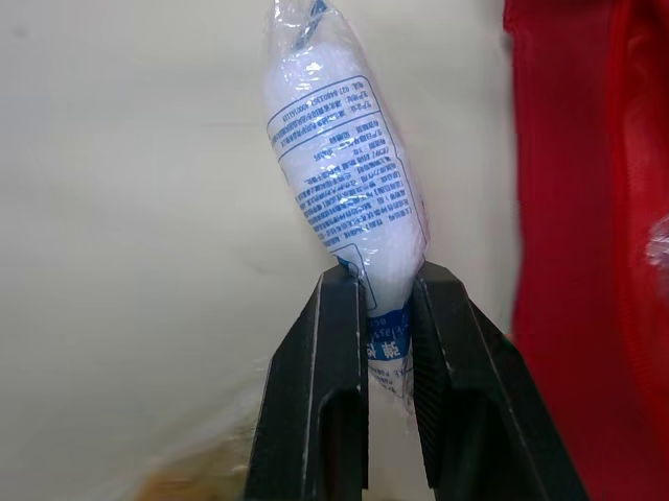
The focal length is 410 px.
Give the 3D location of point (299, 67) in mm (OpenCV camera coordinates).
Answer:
(-8, -39, 85)

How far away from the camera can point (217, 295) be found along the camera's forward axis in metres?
0.101

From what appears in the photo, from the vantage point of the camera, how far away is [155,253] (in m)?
0.103

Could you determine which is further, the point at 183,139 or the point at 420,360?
the point at 183,139

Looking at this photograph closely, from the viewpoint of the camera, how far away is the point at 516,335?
0.106m

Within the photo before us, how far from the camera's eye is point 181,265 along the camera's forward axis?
0.337ft

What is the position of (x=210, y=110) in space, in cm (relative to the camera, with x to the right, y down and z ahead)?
(-3.4, -3.8, 10.8)

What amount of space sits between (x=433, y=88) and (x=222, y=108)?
0.193 feet

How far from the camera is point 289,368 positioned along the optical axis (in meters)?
0.064

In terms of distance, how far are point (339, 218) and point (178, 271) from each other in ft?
0.153

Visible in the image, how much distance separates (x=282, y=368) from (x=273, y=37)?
2.85 inches

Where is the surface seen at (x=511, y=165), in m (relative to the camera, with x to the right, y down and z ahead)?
(0.048, -0.024, 0.114)

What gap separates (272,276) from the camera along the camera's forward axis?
10.0 centimetres

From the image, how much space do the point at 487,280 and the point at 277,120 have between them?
6.6cm

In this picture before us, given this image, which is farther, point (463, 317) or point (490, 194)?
point (490, 194)

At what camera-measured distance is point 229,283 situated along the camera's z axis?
0.102 metres

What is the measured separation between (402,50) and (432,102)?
0.058 ft

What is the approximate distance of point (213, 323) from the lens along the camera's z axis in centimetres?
10.0

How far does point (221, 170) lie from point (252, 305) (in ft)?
0.118

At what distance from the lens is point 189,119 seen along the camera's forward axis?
10.8cm

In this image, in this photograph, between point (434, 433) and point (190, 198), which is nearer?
point (434, 433)
